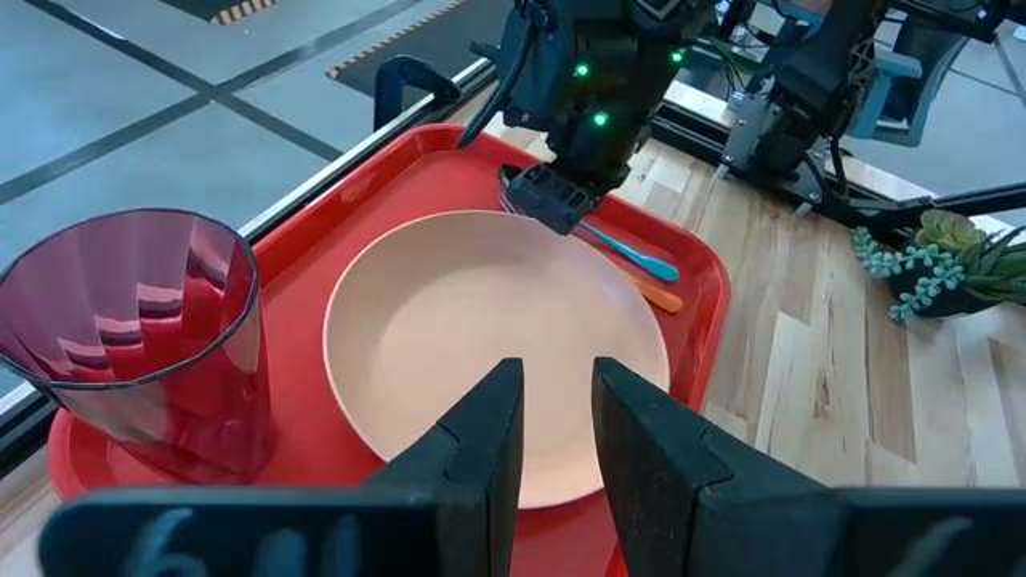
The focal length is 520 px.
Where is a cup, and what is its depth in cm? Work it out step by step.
Location: (133, 327)
Opposite edges: (137, 210), (137, 457)
Size in the image = 457 - 210 = 247 px
Actual size ≈ 11.0 cm
Depth = focal length × actual size / size in the image = 520 × 11.0 / 247 = 23.2 cm
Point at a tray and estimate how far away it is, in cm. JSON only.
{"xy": [422, 178], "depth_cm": 52.6}
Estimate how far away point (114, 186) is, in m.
1.568
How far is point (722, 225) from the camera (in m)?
0.588
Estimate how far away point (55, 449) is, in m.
0.284
